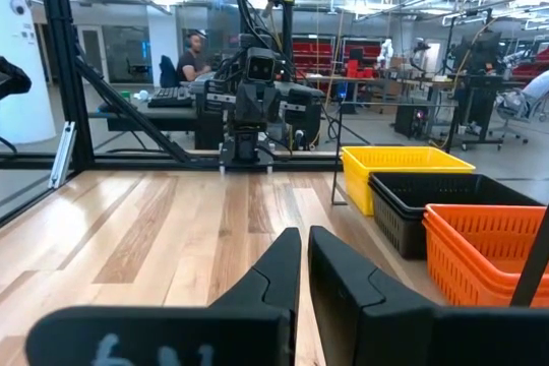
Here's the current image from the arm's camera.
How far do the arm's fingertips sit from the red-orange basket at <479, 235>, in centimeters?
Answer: 33.6 centimeters
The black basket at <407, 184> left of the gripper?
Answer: Nope
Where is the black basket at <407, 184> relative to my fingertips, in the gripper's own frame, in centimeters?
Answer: 17.2 centimeters to the right; 10.1 centimeters down; 32.3 centimeters forward
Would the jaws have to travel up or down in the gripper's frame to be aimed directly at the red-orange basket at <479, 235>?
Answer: Down
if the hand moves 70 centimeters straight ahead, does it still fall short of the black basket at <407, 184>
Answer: Nope
